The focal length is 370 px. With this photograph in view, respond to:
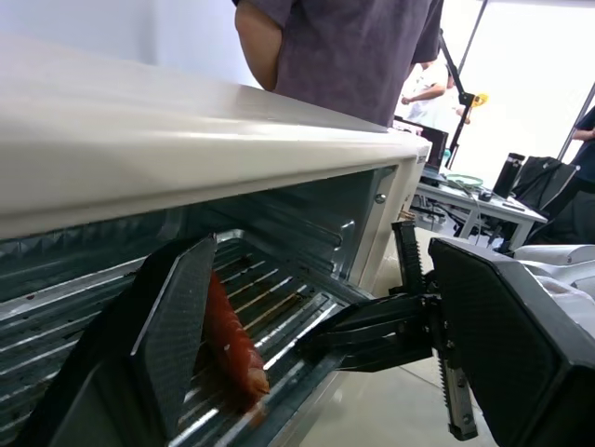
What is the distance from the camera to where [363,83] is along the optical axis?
0.830 metres

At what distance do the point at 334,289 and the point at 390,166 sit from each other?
11.2 centimetres

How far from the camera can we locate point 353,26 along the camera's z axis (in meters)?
0.761

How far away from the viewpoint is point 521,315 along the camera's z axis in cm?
6.5

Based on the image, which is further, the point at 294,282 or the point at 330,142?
the point at 294,282

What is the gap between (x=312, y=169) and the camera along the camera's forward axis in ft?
0.468

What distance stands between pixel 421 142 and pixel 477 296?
247 millimetres

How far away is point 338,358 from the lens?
211mm

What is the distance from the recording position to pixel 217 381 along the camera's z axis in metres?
0.199

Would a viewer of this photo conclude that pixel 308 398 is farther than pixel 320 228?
No

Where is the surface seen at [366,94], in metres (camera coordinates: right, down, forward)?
(0.160, -0.302, 0.845)

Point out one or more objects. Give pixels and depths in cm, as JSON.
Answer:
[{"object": "person", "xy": [344, 46], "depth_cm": 77.8}]

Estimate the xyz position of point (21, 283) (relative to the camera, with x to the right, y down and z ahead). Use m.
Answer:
(-0.183, 0.039, 0.240)

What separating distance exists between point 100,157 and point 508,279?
83 millimetres

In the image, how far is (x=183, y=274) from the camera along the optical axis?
79 mm

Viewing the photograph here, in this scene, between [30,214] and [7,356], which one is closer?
[30,214]

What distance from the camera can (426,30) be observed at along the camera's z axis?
885 millimetres

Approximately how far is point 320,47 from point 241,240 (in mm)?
578
